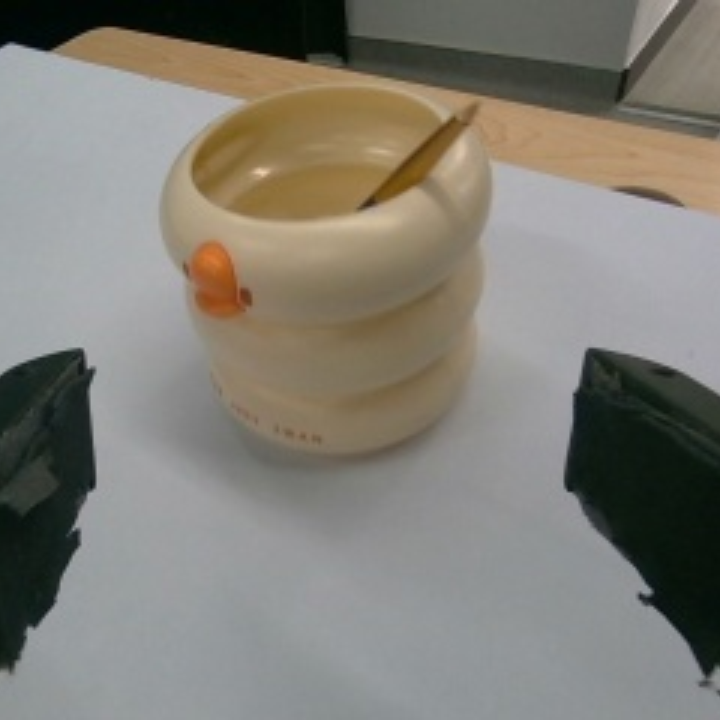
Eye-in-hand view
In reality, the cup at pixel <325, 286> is 9 centimetres wide.
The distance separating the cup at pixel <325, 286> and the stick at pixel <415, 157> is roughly 5 centimetres.
